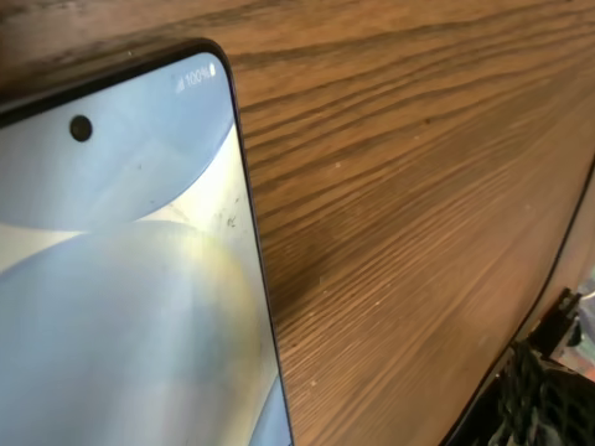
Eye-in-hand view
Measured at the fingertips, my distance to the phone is 2 in.
